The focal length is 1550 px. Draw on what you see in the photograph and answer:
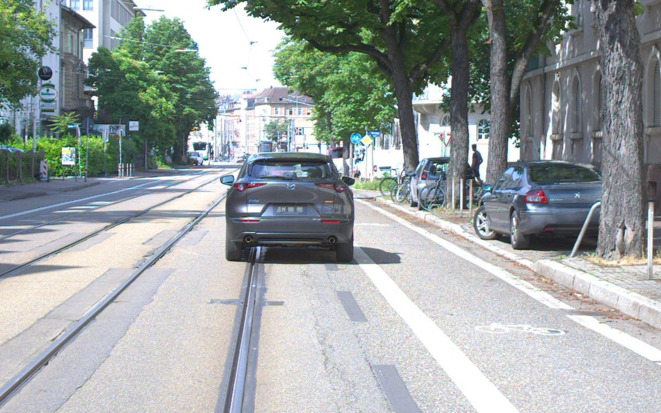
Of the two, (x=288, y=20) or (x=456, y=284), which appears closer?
(x=456, y=284)

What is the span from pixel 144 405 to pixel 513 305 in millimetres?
7864

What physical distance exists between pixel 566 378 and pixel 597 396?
82 cm

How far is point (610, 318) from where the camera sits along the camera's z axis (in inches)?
630

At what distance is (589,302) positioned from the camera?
17531 mm

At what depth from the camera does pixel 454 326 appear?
568 inches

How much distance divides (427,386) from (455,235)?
65.3ft

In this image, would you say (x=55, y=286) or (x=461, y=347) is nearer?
(x=461, y=347)

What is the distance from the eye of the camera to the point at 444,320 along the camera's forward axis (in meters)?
14.7

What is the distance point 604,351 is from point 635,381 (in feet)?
5.61

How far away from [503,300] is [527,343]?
164 inches

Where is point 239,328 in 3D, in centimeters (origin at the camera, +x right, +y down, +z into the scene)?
(-80, 107, 1365)

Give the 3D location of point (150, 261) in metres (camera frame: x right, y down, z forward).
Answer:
(-2.54, 0.77, 21.83)

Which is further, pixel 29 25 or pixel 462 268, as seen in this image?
pixel 29 25

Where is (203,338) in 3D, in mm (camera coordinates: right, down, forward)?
(-1063, 1099, 12980)

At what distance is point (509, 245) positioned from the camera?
2687cm

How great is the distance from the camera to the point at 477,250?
85.4 ft

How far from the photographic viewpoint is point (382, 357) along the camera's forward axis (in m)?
11.8

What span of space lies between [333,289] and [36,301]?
142 inches

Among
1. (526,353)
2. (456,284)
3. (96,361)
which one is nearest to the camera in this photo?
(96,361)

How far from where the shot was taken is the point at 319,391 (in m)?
10.1

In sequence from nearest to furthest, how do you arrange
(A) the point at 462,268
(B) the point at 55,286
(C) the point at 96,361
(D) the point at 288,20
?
(C) the point at 96,361 → (B) the point at 55,286 → (A) the point at 462,268 → (D) the point at 288,20

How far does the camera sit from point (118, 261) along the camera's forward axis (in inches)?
848
